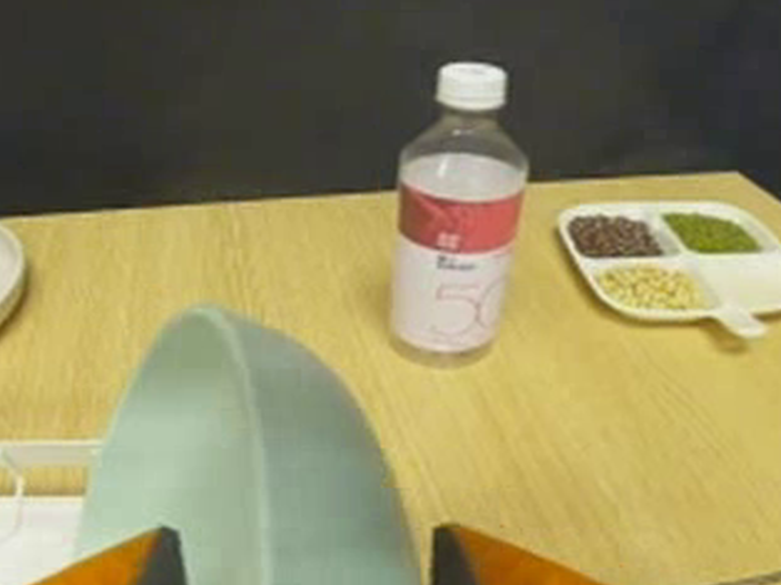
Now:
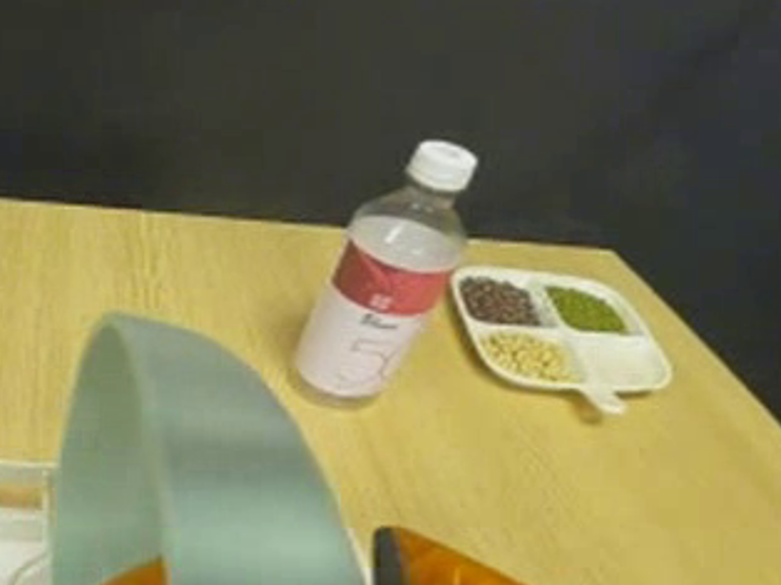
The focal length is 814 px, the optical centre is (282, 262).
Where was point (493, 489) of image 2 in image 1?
[619, 432]
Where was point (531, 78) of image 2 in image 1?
[588, 6]
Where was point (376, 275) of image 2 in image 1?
[435, 212]
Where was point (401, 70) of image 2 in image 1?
[452, 21]
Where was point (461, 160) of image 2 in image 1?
[489, 76]
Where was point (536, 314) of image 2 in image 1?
[655, 244]
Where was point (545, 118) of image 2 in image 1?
[616, 43]
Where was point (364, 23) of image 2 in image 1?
out of view
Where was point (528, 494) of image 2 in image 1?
[659, 433]
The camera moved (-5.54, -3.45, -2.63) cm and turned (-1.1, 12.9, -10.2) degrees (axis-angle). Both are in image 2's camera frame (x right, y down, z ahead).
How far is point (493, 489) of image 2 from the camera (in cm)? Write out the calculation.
In image 1: (619, 432)
Lens distortion: too large to triangulate
Depth by eye ~ 41.8 cm
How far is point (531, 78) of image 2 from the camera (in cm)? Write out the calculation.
In image 1: (588, 6)
Lens distortion: too large to triangulate
Depth by eye ~ 61.0 cm
